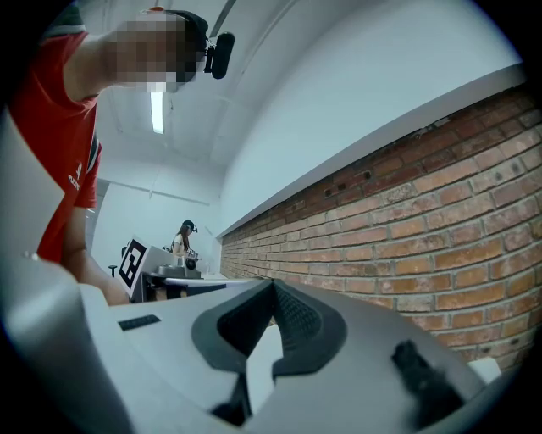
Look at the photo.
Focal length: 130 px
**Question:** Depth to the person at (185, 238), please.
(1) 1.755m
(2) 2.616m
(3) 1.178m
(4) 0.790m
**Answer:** 1

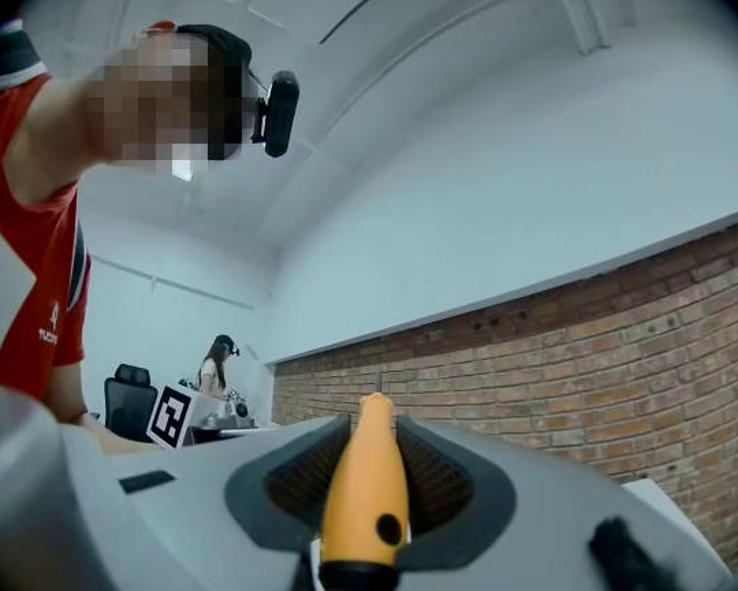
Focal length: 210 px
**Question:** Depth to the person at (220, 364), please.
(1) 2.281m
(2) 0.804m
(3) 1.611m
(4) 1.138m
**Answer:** 3

